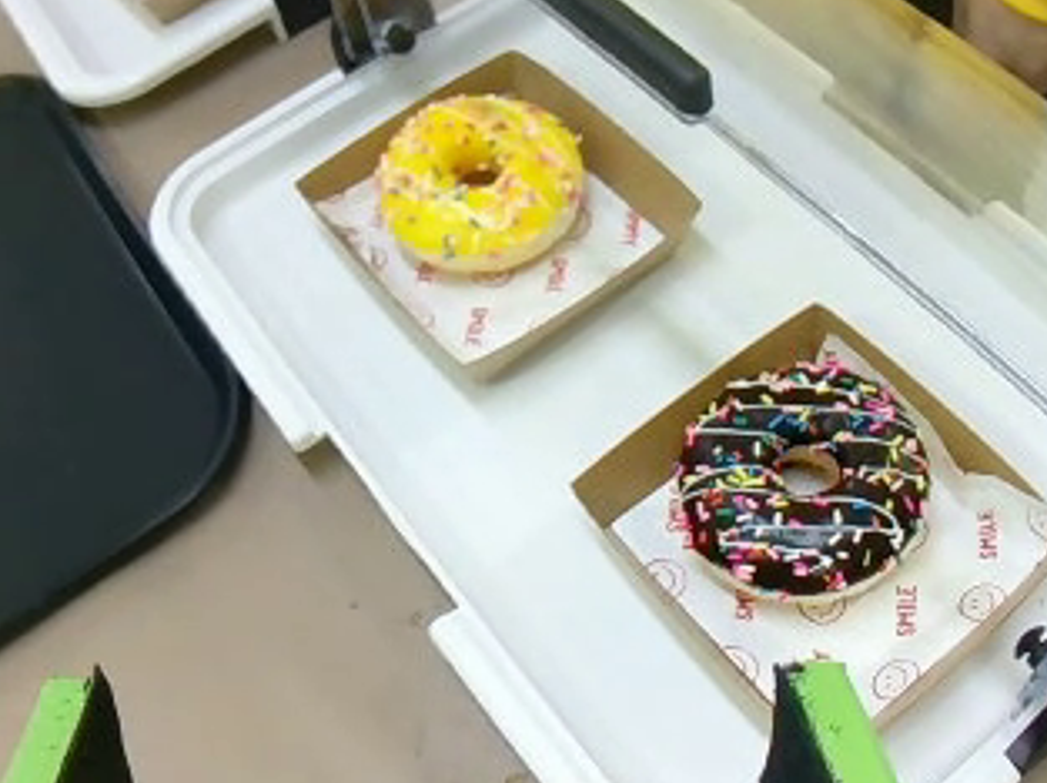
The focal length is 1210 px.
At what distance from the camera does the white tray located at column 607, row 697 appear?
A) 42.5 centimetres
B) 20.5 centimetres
A
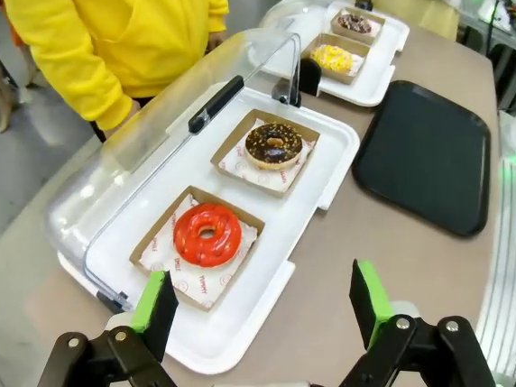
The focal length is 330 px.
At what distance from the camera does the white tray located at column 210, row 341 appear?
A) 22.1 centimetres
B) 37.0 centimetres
B
